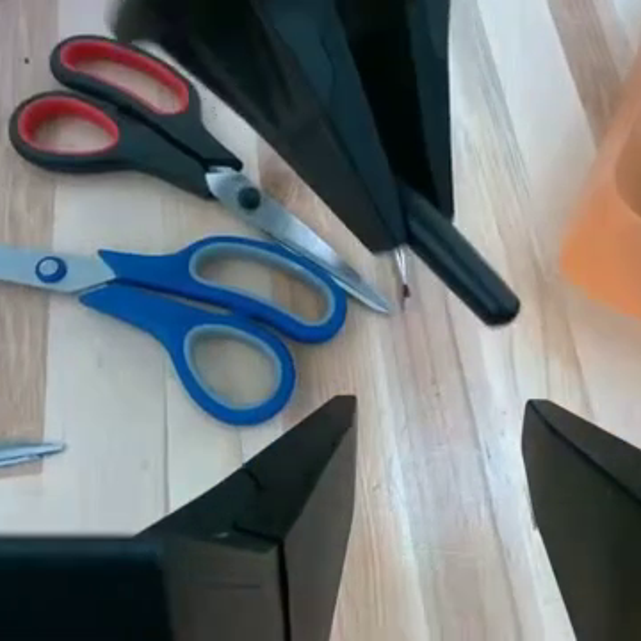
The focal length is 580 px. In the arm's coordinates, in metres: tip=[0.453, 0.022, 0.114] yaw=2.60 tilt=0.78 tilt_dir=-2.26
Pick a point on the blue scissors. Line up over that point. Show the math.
Blue scissors: pixel (125, 283)
Where the gripper would land: (371, 502)
Error right in the picture ≈ -0.103 m
Error up in the picture ≈ 0.082 m
Picture right, in the arm's axes = (cos(yaw), sin(yaw)) = (cos(2.60), sin(2.60)) = (-0.857, 0.516)
Picture up, in the arm's axes = (-sin(yaw), cos(yaw)) = (-0.516, -0.857)
Move = error right × picture right + error up × picture up = -0.103 × (-0.857, 0.516) + 0.082 × (-0.516, -0.857) = (0.046, -0.123) m
Goal = tip + move = (0.453, 0.022) + (0.046, -0.123) = (0.499, -0.101) m
Distance to move = √(0.046² + (-0.123)²) = 0.131 m
Already lined up (within 0.02 m)? 0.131 ≥ 0.02, so no
